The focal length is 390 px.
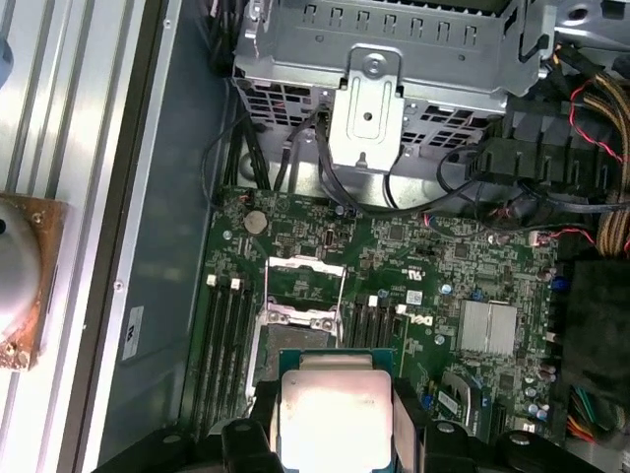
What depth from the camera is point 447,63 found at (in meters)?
0.27

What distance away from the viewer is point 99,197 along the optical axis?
1.207ft

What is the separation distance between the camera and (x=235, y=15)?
24.9 cm

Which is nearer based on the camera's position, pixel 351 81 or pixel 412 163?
pixel 351 81

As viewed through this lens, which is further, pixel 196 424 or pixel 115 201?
pixel 196 424

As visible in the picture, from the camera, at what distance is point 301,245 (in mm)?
342

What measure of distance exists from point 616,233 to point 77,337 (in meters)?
0.45

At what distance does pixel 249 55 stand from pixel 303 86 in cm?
4.3

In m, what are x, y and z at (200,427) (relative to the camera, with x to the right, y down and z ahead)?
(-0.095, 0.157, 0.328)

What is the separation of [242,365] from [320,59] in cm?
24.9

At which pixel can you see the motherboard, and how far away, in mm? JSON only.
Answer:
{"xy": [413, 247], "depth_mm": 341}

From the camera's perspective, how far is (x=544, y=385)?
328 mm

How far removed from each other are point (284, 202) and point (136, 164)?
0.16 metres

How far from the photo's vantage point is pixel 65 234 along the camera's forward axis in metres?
0.36

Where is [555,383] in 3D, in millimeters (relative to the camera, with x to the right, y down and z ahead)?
(201, 119, 321)

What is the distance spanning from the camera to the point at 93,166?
0.37 meters

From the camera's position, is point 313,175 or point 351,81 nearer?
point 351,81

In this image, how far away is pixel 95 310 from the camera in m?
0.19
